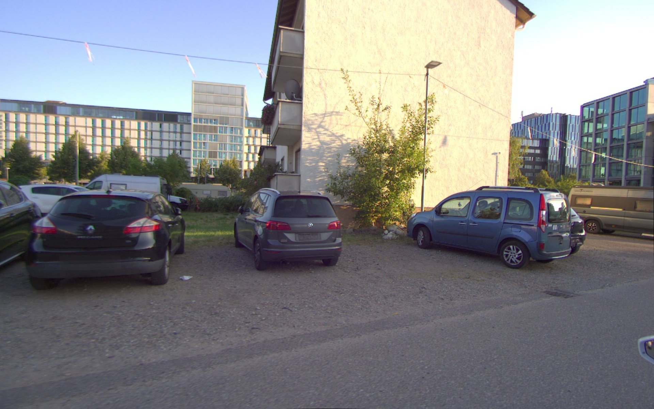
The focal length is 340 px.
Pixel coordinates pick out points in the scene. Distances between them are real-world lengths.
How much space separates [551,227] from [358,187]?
662 cm

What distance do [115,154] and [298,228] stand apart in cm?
8092

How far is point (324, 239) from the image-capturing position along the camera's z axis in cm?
658

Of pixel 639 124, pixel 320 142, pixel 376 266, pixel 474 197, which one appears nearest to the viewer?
pixel 376 266

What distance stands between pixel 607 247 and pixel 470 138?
654cm

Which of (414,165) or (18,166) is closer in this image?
(414,165)

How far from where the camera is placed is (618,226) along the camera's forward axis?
677 inches

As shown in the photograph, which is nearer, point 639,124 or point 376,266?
point 376,266

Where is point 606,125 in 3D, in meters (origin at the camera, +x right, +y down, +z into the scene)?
(61.94, -17.50, 75.03)

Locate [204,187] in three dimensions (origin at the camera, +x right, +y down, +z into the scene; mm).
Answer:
(-13589, -2025, 36478)

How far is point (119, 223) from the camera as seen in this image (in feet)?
15.4

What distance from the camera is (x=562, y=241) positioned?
7970 millimetres

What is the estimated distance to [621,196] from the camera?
55.8 feet

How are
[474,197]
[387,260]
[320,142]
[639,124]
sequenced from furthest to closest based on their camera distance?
1. [639,124]
2. [320,142]
3. [474,197]
4. [387,260]

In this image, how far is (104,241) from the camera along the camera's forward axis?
4.68m

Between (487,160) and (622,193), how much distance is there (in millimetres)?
7909

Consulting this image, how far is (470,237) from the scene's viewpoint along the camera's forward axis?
8.69 m

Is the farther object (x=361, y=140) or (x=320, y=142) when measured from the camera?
(x=320, y=142)

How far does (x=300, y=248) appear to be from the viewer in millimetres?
6380

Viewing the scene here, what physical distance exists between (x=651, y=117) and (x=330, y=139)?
83139 millimetres

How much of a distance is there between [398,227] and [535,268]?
224 inches

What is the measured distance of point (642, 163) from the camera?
222ft

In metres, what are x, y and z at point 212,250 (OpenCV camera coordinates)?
(-2.85, 1.02, 8.12)
